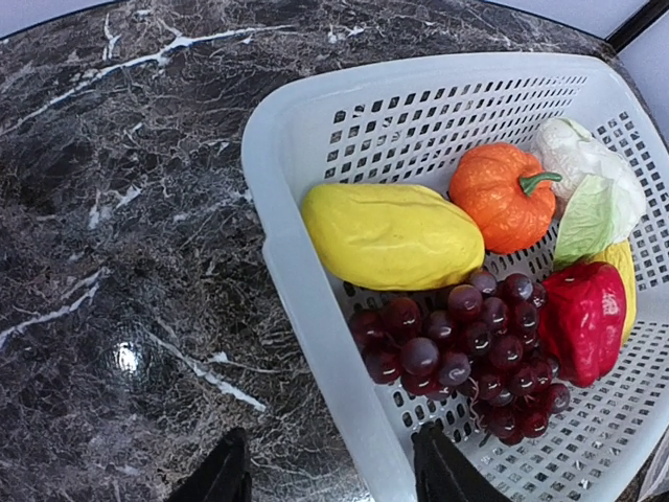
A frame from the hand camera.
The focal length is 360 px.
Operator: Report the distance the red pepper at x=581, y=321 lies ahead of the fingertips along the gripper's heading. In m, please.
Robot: Approximately 0.096 m.
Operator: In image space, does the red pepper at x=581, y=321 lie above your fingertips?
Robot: Yes.
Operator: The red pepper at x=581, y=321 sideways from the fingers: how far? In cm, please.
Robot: Estimate: 16.6 cm to the right.
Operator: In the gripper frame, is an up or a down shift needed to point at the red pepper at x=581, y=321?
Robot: You'd move down.
